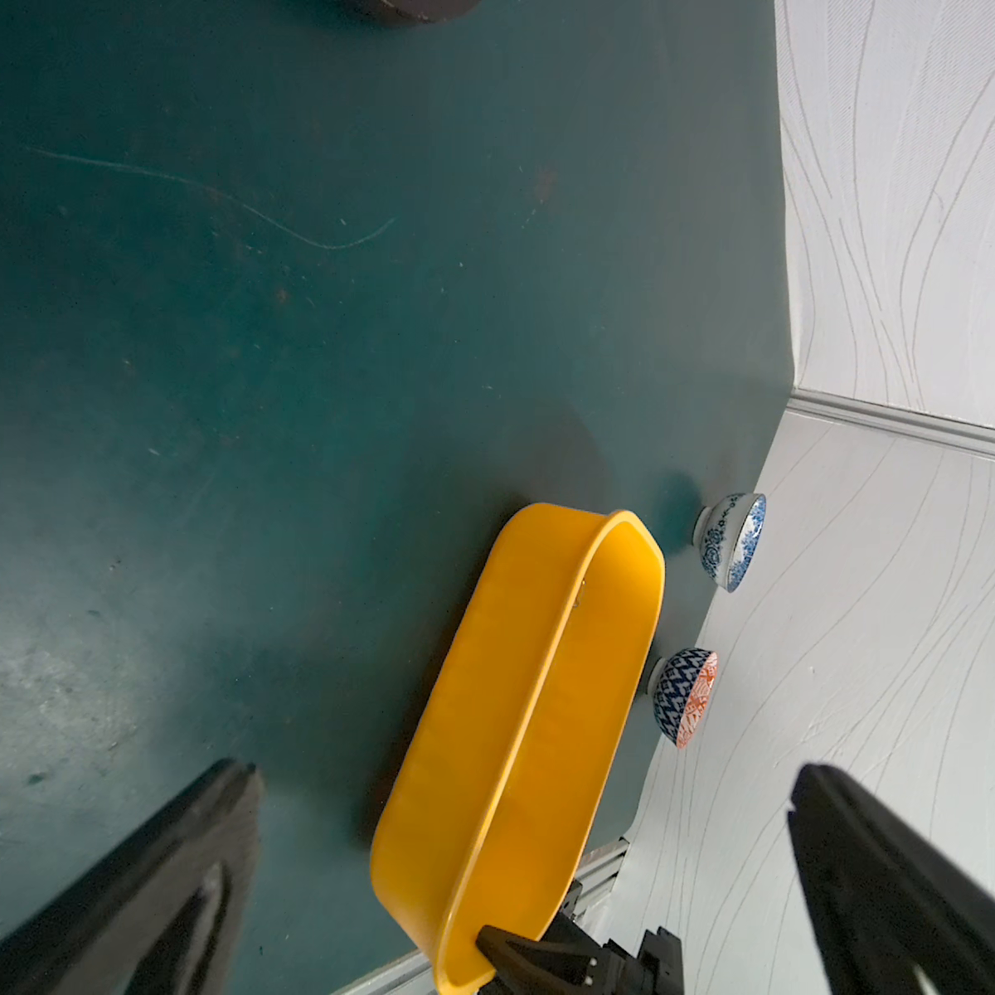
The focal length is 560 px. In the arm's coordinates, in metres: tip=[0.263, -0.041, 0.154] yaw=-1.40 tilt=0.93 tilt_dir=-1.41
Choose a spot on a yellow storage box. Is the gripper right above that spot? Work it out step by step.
Yellow storage box: pixel (487, 817)
Going straight down, the gripper lands at: (155, 525)
Error right in the image ~ 0.062 m
Error up in the image ~ -0.144 m
Image right, in the arm's axes = (cos(yaw), sin(yaw)) = (cos(-1.40), sin(-1.40)) = (0.170, -0.985)
Image up, in the arm's axes = (-sin(yaw), cos(yaw)) = (0.985, 0.170)
Move = error right * image right + error up * image up = 0.062 * (0.170, -0.985) + (-0.144) * (0.985, 0.170) = (-0.131, -0.086) m
Goal = tip + move = (0.263, -0.041) + (-0.131, -0.086) = (0.132, -0.127) m
Length of the move = sqrt((-0.131)**2 + (-0.086)**2) = 0.157 m
Lined up (within 0.02 m)? 0.157 >= 0.02, so no
